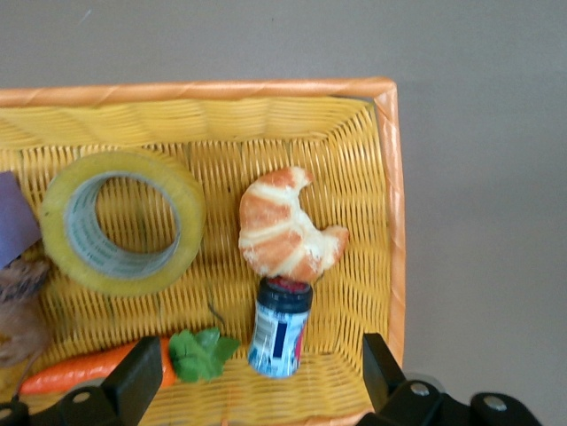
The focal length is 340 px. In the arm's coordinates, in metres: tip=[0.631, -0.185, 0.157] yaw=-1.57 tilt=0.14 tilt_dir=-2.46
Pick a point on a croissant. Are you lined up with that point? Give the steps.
Croissant: pixel (280, 243)
Spot straight below the gripper: (257, 259)
Gap right in the image ~ 0.018 m
Gap up in the image ~ 0.013 m
Image right, in the arm's axes = (cos(yaw), sin(yaw)) = (cos(-1.57), sin(-1.57)) = (0.001, -1.000)
Image up, in the arm's axes = (-sin(yaw), cos(yaw)) = (1.000, 0.001)
Move = gap right * image right + gap up * image up = 0.018 * (0.001, -1.000) + 0.013 * (1.000, 0.001) = (0.013, -0.018) m
Target = tip + move = (0.631, -0.185) + (0.013, -0.018) = (0.644, -0.203) m
Distance to move = sqrt(0.013**2 + (-0.018)**2) = 0.022 m
Lined up (within 0.02 m)? 0.022 >= 0.02, so no
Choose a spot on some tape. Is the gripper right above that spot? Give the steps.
Tape: pixel (75, 241)
Spot straight below the gripper: (257, 259)
Gap right in the image ~ -0.135 m
Gap up in the image ~ 0.020 m
Image right, in the arm's axes = (cos(yaw), sin(yaw)) = (cos(-1.57), sin(-1.57)) = (0.001, -1.000)
Image up, in the arm's axes = (-sin(yaw), cos(yaw)) = (1.000, 0.001)
Move = gap right * image right + gap up * image up = -0.135 * (0.001, -1.000) + 0.020 * (1.000, 0.001) = (0.020, 0.135) m
Target = tip + move = (0.631, -0.185) + (0.020, 0.135) = (0.651, -0.050) m
Distance to move = sqrt(0.020**2 + 0.135**2) = 0.136 m
Lined up (within 0.02 m)? 0.136 >= 0.02, so no
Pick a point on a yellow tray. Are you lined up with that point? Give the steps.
Yellow tray: pixel (233, 130)
Spot straight below the gripper: (257, 259)
Gap right in the image ~ -0.015 m
Gap up in the image ~ 0.099 m
Image right, in the arm's axes = (cos(yaw), sin(yaw)) = (cos(-1.57), sin(-1.57)) = (0.001, -1.000)
Image up, in the arm's axes = (-sin(yaw), cos(yaw)) = (1.000, 0.001)
Move = gap right * image right + gap up * image up = -0.015 * (0.001, -1.000) + 0.099 * (1.000, 0.001) = (0.099, 0.015) m
Target = tip + move = (0.631, -0.185) + (0.099, 0.015) = (0.730, -0.170) m
Distance to move = sqrt(0.099**2 + 0.015**2) = 0.100 m
Lined up (within 0.02 m)? 0.100 >= 0.02, so no
